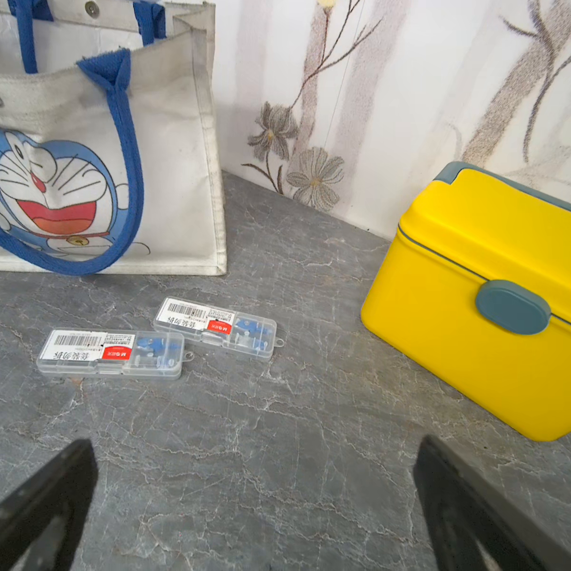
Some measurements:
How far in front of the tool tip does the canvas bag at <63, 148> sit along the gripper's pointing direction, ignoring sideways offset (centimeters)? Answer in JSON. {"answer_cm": 19.5}
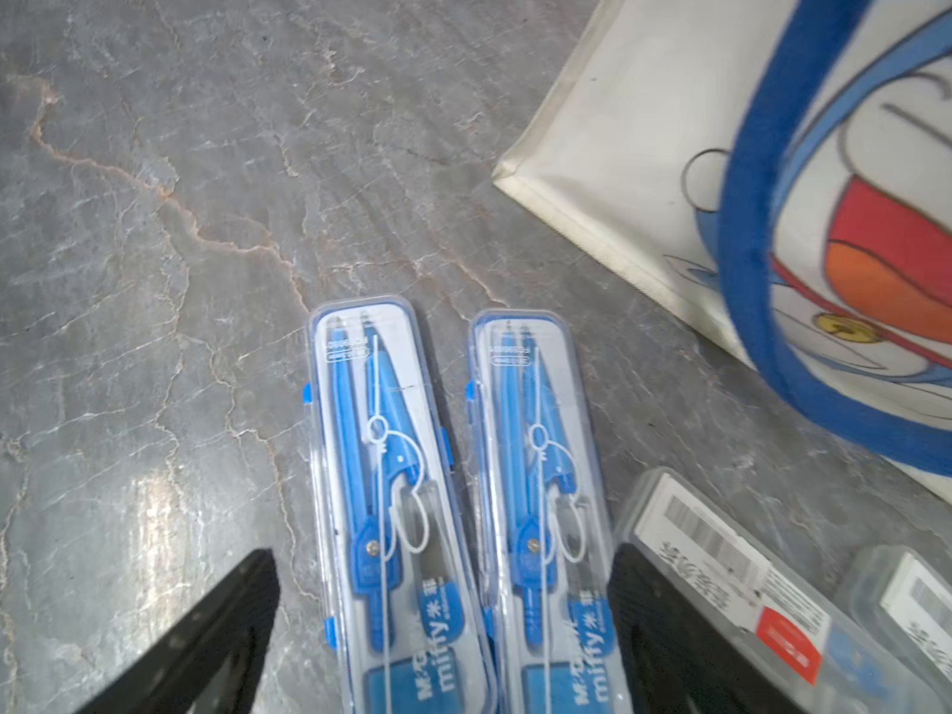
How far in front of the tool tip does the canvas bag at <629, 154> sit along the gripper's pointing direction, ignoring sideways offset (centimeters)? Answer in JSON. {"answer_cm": 13.4}
